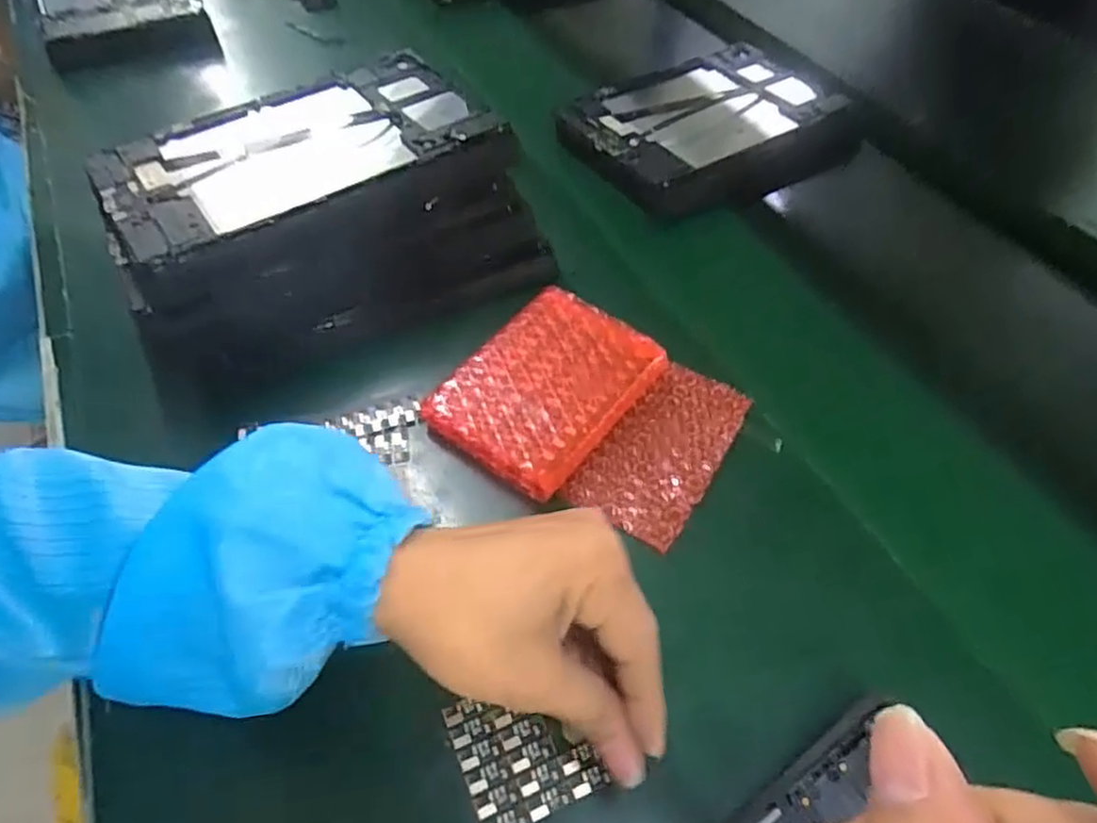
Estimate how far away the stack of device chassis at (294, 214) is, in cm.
46.7
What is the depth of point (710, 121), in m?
0.597
